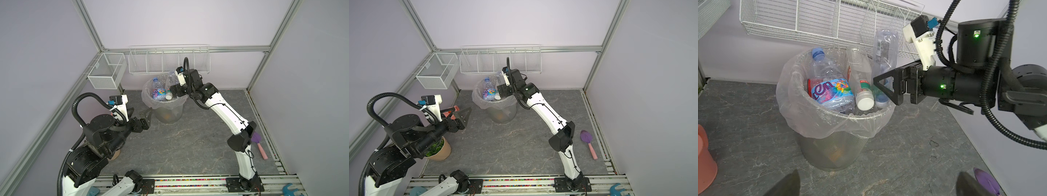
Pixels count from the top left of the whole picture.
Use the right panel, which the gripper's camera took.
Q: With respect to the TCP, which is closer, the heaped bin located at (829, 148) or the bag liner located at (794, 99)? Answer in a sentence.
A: I'd say the bag liner.
